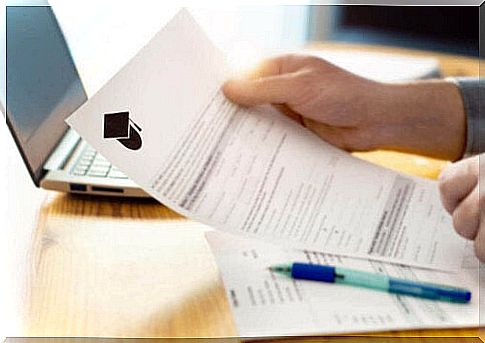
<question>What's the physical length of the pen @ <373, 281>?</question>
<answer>roughly 13.2 cm</answer>
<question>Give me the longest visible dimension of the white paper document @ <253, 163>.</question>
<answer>roughly 27.8 cm</answer>
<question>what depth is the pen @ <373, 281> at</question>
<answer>roughly 84.3 cm</answer>
